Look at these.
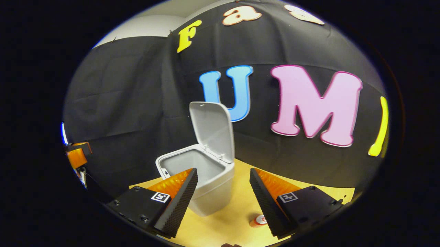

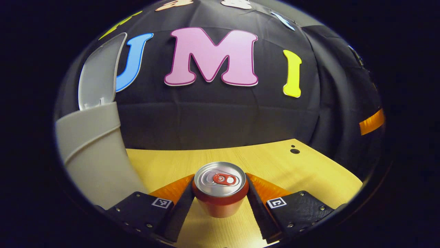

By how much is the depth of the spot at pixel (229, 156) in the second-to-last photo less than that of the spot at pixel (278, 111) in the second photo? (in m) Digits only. 0.219
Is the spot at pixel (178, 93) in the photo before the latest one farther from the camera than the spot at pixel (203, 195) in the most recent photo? yes
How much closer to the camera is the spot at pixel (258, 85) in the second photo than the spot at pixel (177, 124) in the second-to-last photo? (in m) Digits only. 0.291
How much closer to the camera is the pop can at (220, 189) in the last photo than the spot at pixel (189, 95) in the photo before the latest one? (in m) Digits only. 0.596
